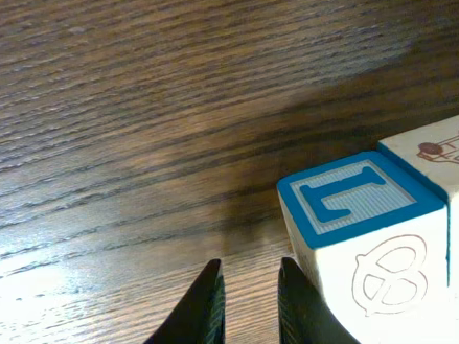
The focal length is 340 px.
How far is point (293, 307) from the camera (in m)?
0.068
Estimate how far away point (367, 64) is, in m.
0.086
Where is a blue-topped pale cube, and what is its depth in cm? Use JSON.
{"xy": [364, 216], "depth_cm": 7.2}
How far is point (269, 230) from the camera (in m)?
0.101
